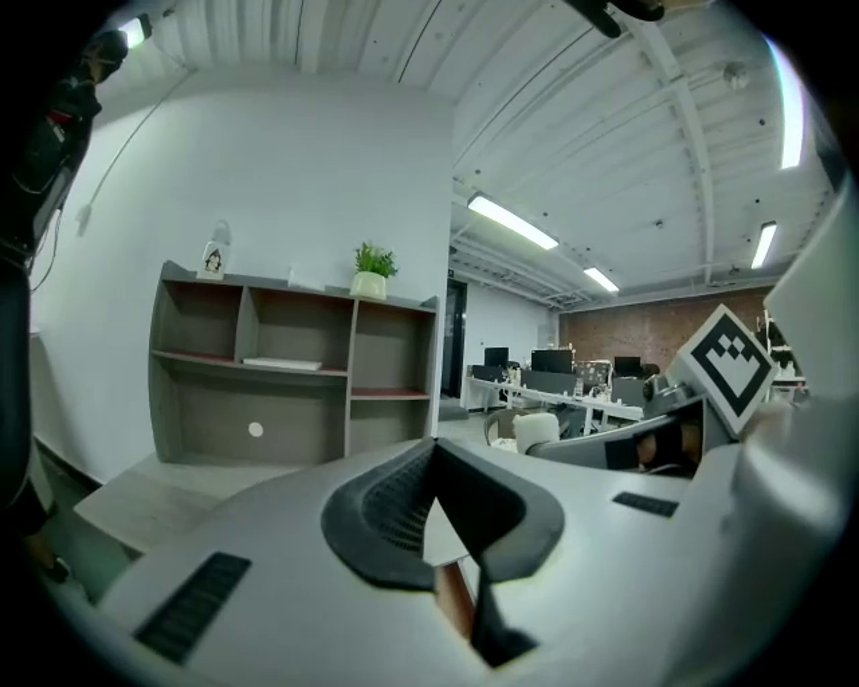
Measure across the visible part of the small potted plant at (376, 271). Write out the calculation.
Actual span ≈ 11.4 cm
Opposite edges: (356, 268), (394, 274)
Span in pixels = √((394 - 356)² + (274 - 268)²) = 38 px
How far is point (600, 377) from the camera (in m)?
1.790
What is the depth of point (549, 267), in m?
3.076
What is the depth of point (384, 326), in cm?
67.0
